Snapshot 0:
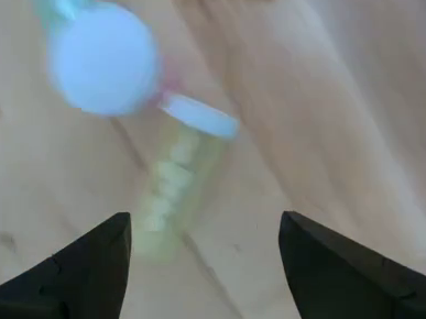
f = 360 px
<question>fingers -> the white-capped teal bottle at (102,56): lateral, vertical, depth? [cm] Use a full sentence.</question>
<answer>Seen from the gripper's frame, the fingertips reach the white-capped teal bottle at (102,56) by moving 2.7 cm left, 5.0 cm up and 0.7 cm back.</answer>
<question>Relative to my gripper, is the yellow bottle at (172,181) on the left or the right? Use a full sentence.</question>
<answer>To grasp the yellow bottle at (172,181), the jaws have to slide left.</answer>
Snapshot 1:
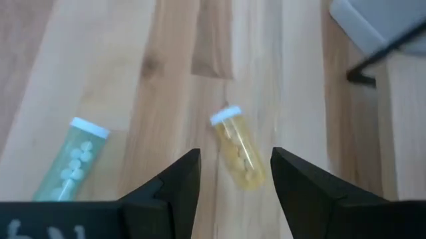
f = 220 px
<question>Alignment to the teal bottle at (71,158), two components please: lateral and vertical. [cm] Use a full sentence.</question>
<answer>To point right at the teal bottle at (71,158), I need to shift 11.5 cm left and 2.5 cm down.</answer>
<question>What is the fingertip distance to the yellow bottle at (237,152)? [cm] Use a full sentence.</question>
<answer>The yellow bottle at (237,152) sits 7.7 cm from the gripper's fingertips.</answer>
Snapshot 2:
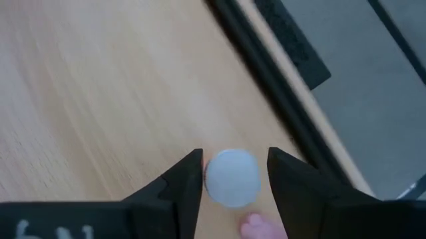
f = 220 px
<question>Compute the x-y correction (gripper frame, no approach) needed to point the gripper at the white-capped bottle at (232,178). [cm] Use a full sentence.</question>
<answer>To face the white-capped bottle at (232,178) head-on, the hand should translate 0.3 cm left and 0.1 cm down.</answer>
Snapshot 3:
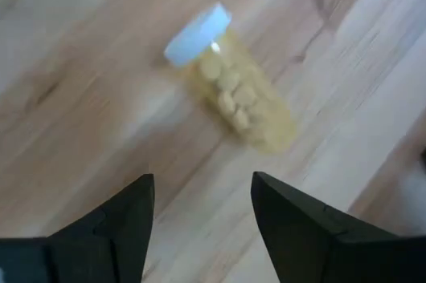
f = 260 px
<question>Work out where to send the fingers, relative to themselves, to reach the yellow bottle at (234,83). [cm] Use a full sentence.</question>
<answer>Your fingertips get to the yellow bottle at (234,83) if you move the hand 1.5 cm right, 3.9 cm up and 2.0 cm forward.</answer>
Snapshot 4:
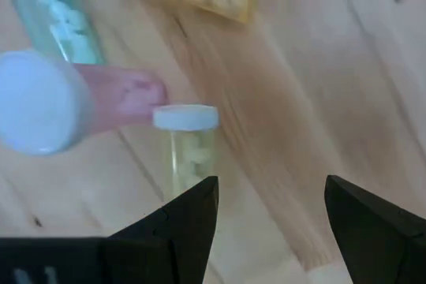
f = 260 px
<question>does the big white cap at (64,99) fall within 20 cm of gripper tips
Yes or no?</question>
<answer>yes</answer>
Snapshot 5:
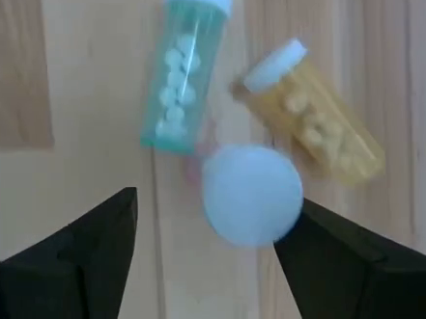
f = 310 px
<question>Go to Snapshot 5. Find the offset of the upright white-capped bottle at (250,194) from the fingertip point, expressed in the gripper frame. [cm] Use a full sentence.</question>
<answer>Measured from the fingertips in the gripper frame, the upright white-capped bottle at (250,194) lies 0.9 cm right, 1.7 cm up and 2.7 cm back.</answer>
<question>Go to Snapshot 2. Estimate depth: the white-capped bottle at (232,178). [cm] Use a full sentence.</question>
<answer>The depth of the white-capped bottle at (232,178) is 9.4 cm.</answer>
